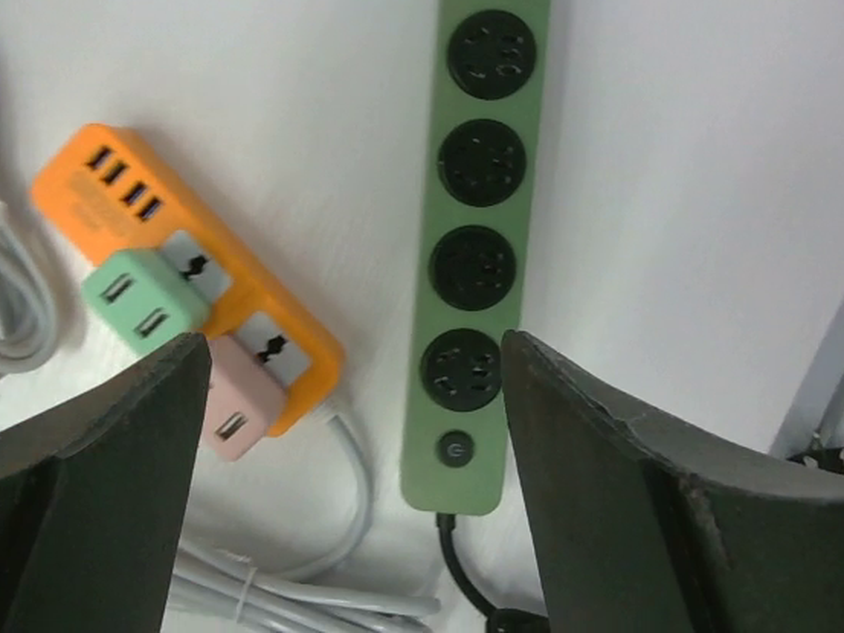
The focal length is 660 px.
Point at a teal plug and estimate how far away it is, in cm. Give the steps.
Position in the image: (139, 293)
Endpoints: (115, 330), (175, 270)
Size in the image = √((175 − 115)² + (330 − 270)²) = 85 px
Physical size ≈ 3.4 cm
Depth = focal length × physical size / size in the image = 660 × 3.4 / 85 = 26.4 cm
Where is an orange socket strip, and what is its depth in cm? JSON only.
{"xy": [112, 217], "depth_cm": 28.8}
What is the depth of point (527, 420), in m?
0.13
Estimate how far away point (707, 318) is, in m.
0.31
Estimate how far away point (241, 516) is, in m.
0.33
